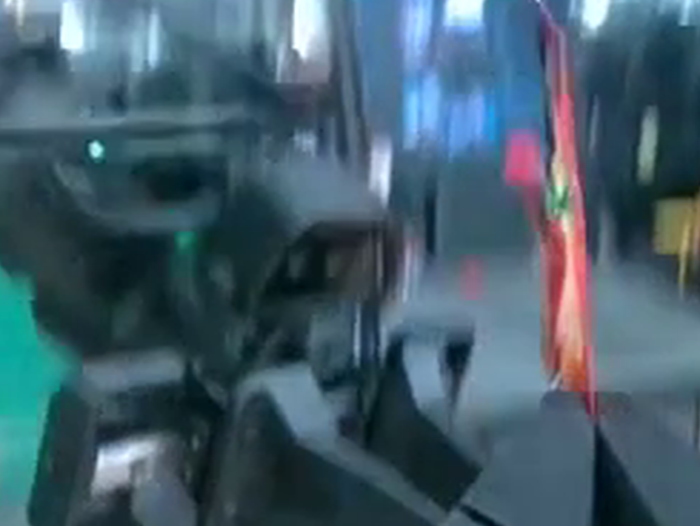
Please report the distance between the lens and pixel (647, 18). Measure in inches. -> approx. 137.2 in
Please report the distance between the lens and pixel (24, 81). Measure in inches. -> approx. 13.1 in
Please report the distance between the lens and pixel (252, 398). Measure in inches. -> approx. 11.0 in
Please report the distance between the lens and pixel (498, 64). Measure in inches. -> approx. 42.0 in
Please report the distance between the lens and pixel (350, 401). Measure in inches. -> approx. 13.2 in
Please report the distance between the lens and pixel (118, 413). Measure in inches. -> approx. 10.1 in
